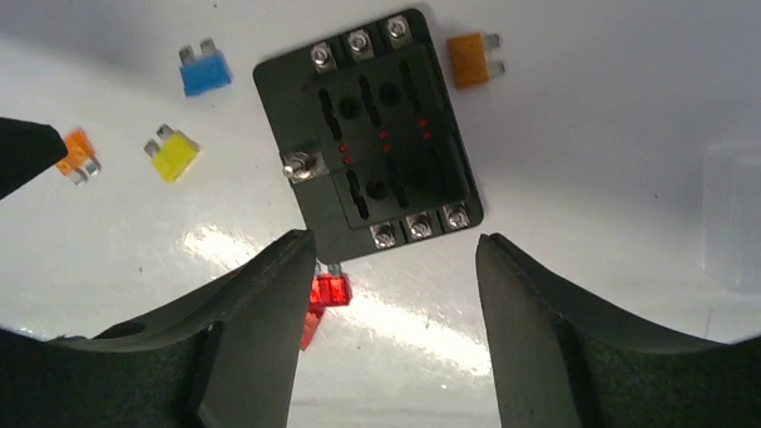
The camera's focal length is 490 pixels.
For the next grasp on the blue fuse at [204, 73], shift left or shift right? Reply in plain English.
Left, as far as I can tell.
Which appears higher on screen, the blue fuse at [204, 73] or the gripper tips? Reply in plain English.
In the photo, the blue fuse at [204, 73] appears higher than the gripper tips.
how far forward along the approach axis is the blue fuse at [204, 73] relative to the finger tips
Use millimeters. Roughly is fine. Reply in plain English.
77 millimeters forward.
